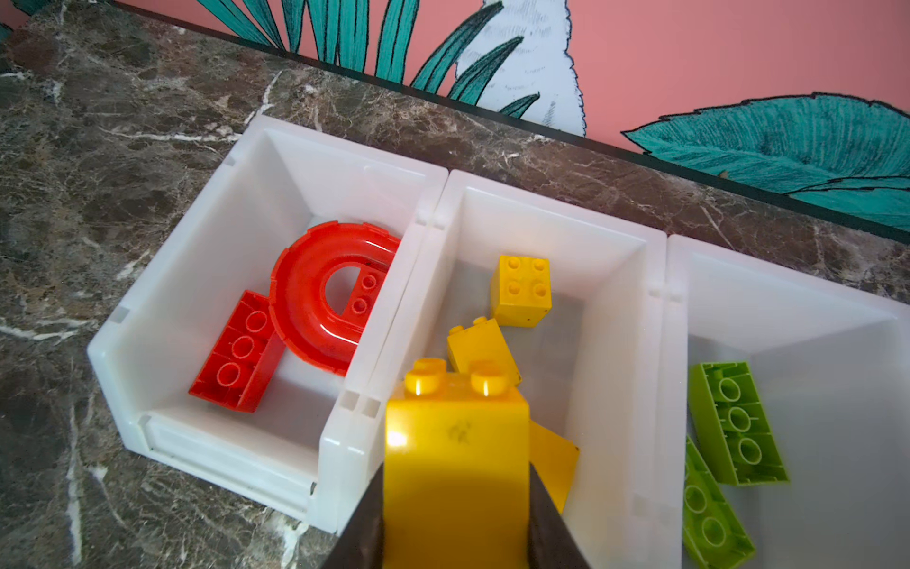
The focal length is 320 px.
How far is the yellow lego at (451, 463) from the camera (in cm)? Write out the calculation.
Real size ≈ 3.2 cm
Edges: (384, 463), (527, 464)
Size in the image = √((527 − 384)² + (464 − 463)²) = 143 px
Depth = focal length × real size ÷ size in the image = 320 × 3.2 ÷ 143 = 7.2 cm
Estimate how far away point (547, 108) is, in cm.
31.8
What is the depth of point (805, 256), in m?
0.259
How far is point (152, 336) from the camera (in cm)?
15.1
